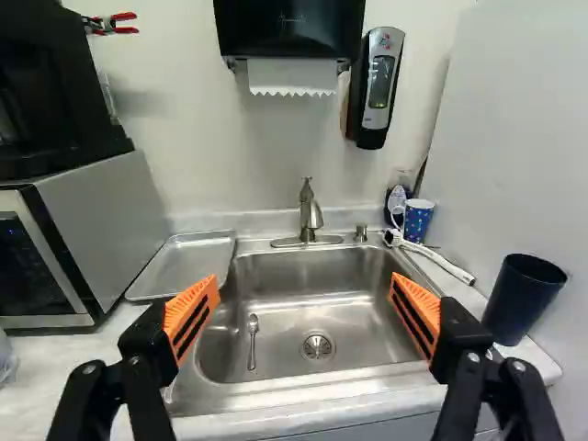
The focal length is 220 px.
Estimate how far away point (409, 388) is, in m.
0.364
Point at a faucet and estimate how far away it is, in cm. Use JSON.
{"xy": [310, 213], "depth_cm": 53.2}
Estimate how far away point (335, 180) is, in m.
0.808
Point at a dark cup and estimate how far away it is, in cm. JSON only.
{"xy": [529, 280], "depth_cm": 35.2}
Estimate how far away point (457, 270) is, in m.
0.600
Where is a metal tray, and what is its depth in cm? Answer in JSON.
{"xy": [193, 256], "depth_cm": 72.5}
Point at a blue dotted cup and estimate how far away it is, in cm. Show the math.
Location: (419, 209)
Opposite edges: (414, 241), (421, 199)
Apparent size = sqrt((421 - 414)^2 + (241 - 199)^2) = 43 px
Actual size ≈ 14.5 cm
Distance = focal length * actual size / apparent size = 220 * 14.5 / 43 = 74.2 cm
